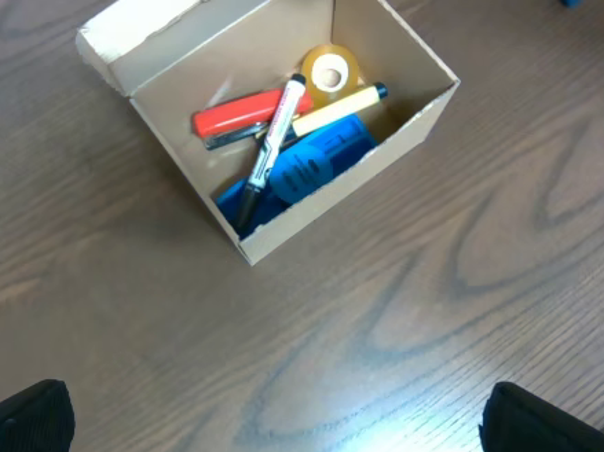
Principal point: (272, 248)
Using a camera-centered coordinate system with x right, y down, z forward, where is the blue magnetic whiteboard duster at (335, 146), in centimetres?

[5.2, -8.6, 37.7]

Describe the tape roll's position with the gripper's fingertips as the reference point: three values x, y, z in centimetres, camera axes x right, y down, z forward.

[5.2, -19.5, 30.6]

